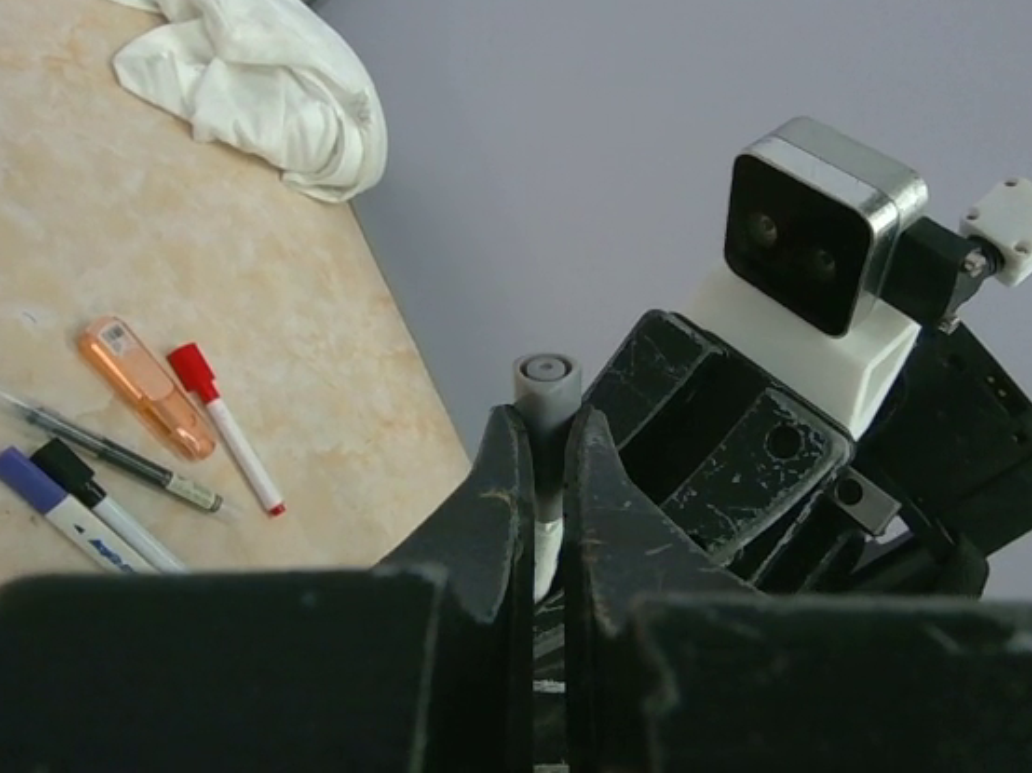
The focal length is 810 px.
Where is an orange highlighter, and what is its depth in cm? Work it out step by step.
Location: (114, 352)
Endpoints: (89, 325), (210, 454)
Size in the image = √((210 − 89)² + (454 − 325)²) = 177 px
Real size ≈ 8.6 cm
Distance from the camera = focal length × real size ÷ size in the image = 810 × 8.6 ÷ 177 = 39.4 cm
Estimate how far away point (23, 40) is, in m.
0.46
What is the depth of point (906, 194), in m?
0.18
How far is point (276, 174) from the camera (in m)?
0.61
